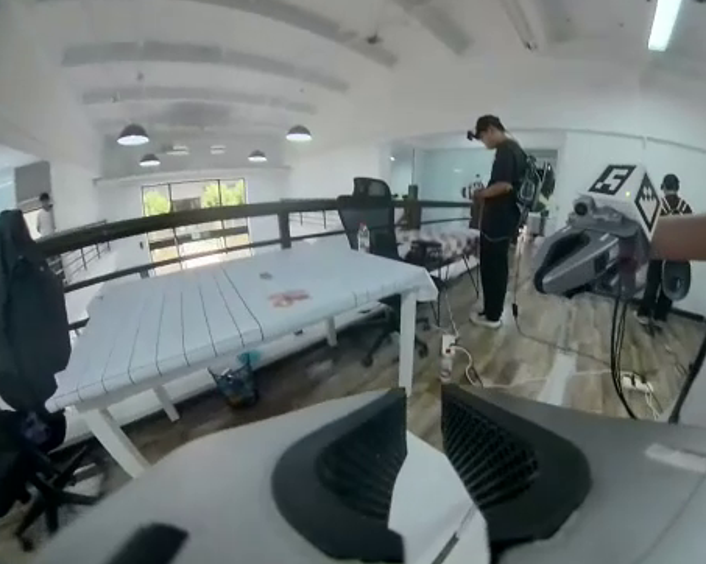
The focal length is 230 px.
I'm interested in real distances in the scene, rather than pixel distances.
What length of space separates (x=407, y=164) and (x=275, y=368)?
15.983ft

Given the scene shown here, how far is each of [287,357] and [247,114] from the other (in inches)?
231.68

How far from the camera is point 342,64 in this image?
11.451 feet

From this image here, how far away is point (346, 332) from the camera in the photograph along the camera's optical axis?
75.91 inches

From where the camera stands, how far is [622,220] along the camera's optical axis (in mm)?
145

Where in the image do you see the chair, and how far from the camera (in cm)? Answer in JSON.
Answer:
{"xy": [368, 212], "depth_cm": 165.8}

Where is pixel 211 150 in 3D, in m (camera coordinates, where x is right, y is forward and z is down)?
(-3.592, 5.156, -3.096)

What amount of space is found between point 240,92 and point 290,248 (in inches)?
198.00

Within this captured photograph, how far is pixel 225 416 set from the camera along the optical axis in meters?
1.184

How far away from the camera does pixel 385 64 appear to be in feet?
11.187

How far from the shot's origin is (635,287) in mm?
148

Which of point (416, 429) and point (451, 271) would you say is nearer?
point (416, 429)

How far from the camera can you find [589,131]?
1.658 meters

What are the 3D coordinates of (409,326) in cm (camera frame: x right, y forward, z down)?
(26.2, 109.2, 21.5)

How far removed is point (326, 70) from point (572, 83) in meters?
4.168

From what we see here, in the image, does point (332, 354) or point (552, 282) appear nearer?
point (552, 282)

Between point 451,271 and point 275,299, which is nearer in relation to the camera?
point 275,299

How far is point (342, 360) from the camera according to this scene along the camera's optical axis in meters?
1.607
